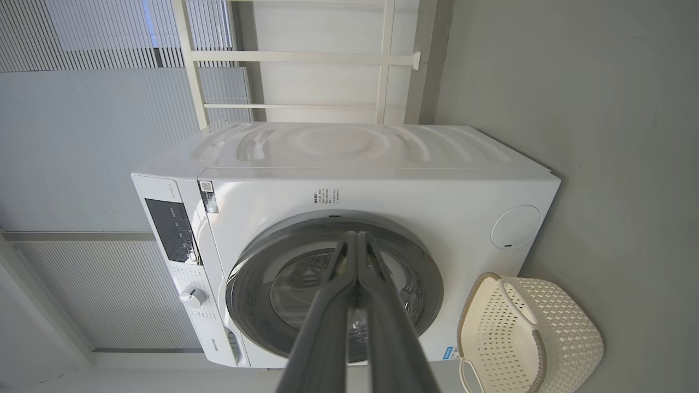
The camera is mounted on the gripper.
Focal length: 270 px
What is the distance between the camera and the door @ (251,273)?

497 mm

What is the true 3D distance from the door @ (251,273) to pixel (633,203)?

629 mm

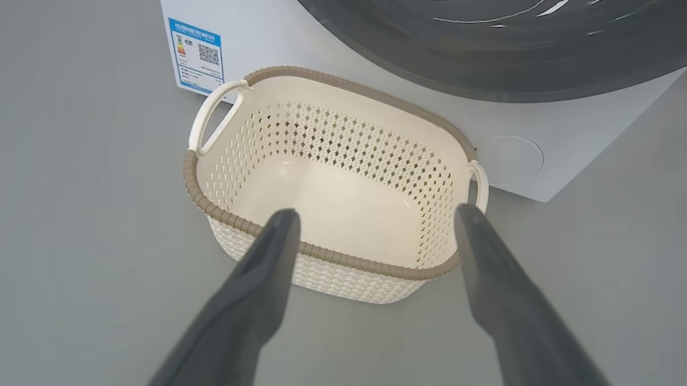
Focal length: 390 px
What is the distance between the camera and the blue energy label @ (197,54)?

494 mm

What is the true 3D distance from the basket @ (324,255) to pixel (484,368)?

241 mm

